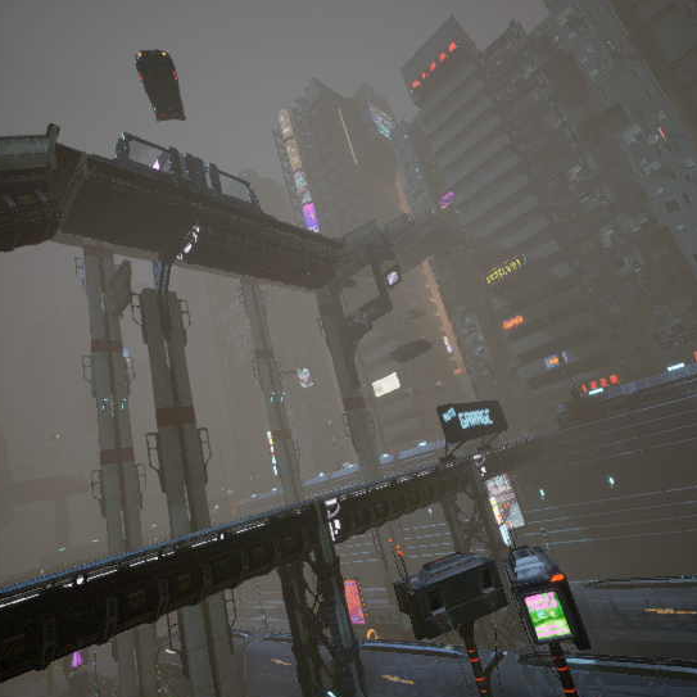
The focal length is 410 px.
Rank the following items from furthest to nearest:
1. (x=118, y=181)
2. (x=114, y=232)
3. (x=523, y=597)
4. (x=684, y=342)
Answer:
(x=684, y=342), (x=114, y=232), (x=118, y=181), (x=523, y=597)

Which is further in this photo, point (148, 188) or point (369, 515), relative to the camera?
point (148, 188)

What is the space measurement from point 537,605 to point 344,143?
81.6 meters

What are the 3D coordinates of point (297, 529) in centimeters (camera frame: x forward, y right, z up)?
(1609, -201, -714)

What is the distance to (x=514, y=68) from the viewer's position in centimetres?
5381

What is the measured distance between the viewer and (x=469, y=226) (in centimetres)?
5296

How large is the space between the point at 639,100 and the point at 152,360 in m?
53.3

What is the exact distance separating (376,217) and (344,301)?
23243 mm

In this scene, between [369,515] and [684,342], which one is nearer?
[369,515]

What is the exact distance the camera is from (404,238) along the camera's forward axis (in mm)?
45216

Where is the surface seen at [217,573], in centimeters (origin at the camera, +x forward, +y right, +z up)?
(1298, -415, -715)

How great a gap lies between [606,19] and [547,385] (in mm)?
40935

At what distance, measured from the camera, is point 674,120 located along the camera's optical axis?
1616 inches

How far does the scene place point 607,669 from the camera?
12.6m

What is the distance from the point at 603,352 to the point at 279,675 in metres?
40.1

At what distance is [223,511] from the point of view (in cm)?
7425

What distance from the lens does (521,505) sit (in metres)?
37.1

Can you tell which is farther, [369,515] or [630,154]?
[630,154]

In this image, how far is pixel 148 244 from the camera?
25724mm

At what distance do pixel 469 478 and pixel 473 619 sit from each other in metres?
14.5

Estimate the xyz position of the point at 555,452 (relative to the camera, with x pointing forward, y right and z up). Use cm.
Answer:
(3524, 1796, -902)

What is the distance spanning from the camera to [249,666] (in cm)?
2441

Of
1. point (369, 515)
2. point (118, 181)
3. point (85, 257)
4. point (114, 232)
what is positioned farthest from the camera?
point (85, 257)
